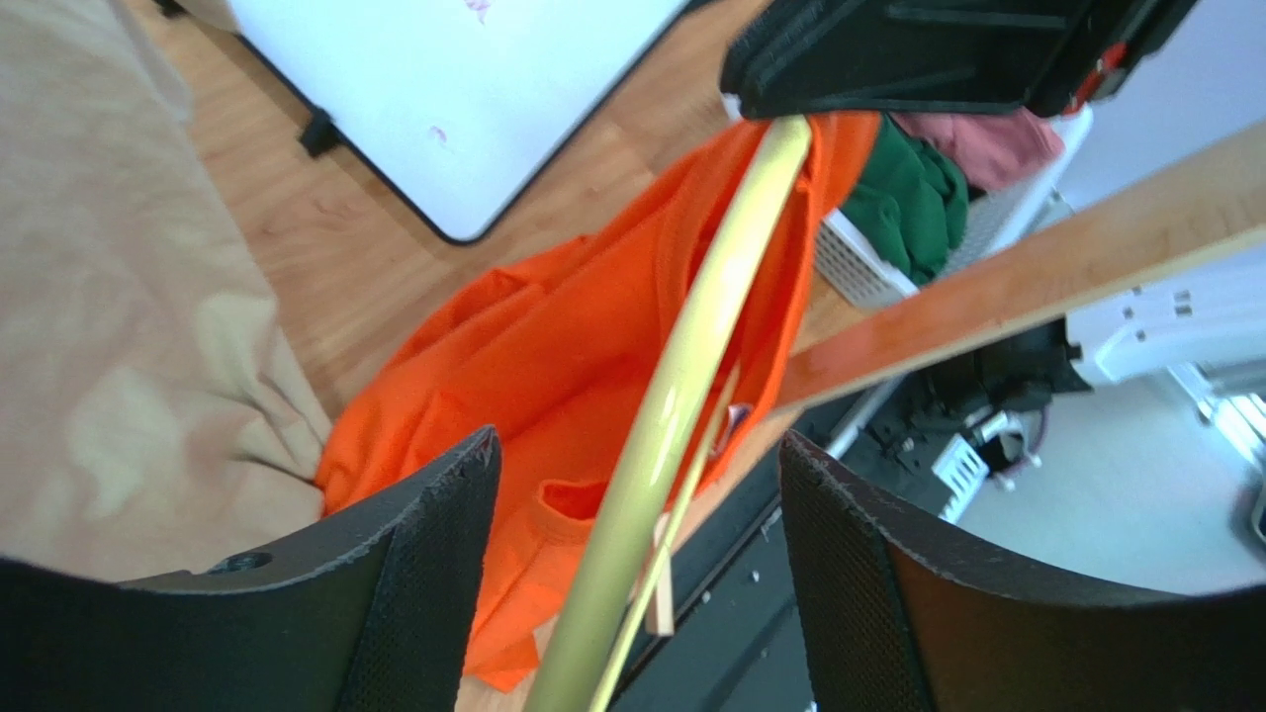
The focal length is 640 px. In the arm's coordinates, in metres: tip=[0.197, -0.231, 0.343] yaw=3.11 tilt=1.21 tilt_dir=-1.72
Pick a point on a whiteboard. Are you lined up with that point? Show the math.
Whiteboard: pixel (455, 82)
Where the gripper would land, going straight down: (638, 443)
Offset right in the picture ≈ -0.064 m
Offset up in the picture ≈ 0.298 m
Picture right, in the arm's axes = (cos(yaw), sin(yaw)) = (cos(3.11), sin(3.11)) = (-1.000, 0.032)
Picture up, in the arm's axes = (-sin(yaw), cos(yaw)) = (-0.032, -1.000)
Move = offset right × picture right + offset up × picture up = -0.064 × (-1.000, 0.032) + 0.298 × (-0.032, -1.000) = (0.054, -0.300) m
Goal = tip + move = (0.197, -0.231) + (0.054, -0.300) = (0.251, -0.531) m
Distance to move = √(0.054² + (-0.300)²) = 0.305 m
Lined up (within 0.02 m)? 0.305 ≥ 0.02, so no
